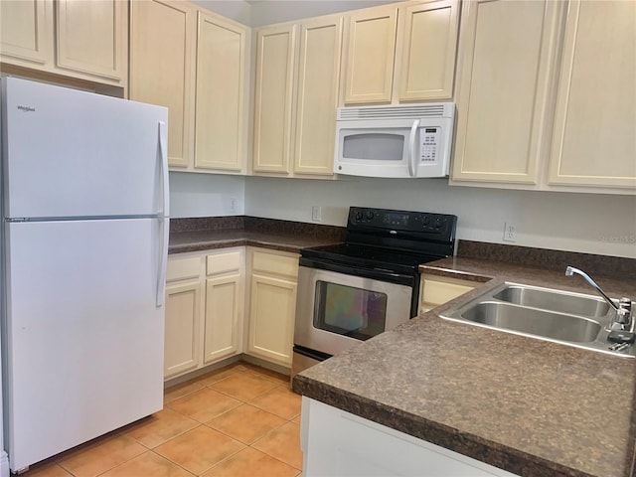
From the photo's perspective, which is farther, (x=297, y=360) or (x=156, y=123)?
(x=297, y=360)

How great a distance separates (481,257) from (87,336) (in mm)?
2181

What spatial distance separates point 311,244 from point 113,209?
4.39 feet

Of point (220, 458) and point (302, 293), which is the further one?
point (302, 293)

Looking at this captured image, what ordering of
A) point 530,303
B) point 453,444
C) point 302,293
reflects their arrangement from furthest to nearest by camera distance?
point 302,293 > point 530,303 > point 453,444

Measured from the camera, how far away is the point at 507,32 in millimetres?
2336

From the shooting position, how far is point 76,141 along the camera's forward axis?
1952mm

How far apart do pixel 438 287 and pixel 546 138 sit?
921mm

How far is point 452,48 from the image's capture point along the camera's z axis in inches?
98.7

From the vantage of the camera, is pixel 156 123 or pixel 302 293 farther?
pixel 302 293

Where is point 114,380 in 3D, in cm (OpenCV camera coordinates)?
(-100, 70, 223)

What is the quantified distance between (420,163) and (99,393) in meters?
2.05

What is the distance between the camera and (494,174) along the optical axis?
95.8 inches

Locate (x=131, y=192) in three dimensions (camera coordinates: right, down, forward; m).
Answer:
(-0.89, -0.22, 2.19)

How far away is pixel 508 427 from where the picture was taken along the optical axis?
80cm

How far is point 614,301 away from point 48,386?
2379mm

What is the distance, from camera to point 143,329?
234 cm

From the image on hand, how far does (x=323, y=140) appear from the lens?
3053 mm

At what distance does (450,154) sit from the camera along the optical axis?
8.42 feet

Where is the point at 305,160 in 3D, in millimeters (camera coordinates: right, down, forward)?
(-86, -539, 3146)

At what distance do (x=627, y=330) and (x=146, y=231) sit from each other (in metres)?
2.03

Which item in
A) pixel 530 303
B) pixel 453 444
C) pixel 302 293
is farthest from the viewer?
pixel 302 293

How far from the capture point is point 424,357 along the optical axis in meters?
1.11
